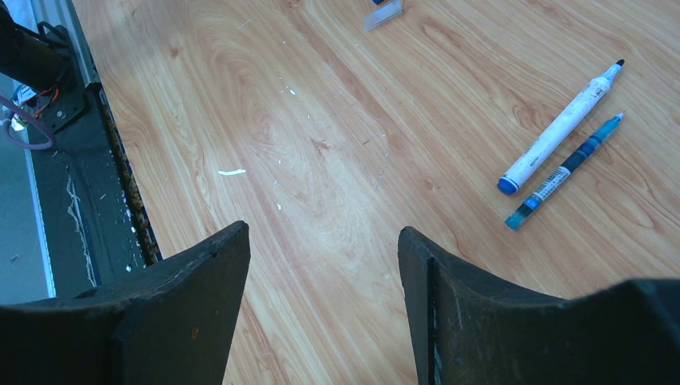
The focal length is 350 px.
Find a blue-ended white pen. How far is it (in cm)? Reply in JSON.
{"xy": [588, 96], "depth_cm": 26.0}
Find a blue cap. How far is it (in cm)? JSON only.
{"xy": [506, 184], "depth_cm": 26.2}
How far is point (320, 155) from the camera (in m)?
0.335
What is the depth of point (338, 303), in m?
0.289
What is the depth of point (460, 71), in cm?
31.5
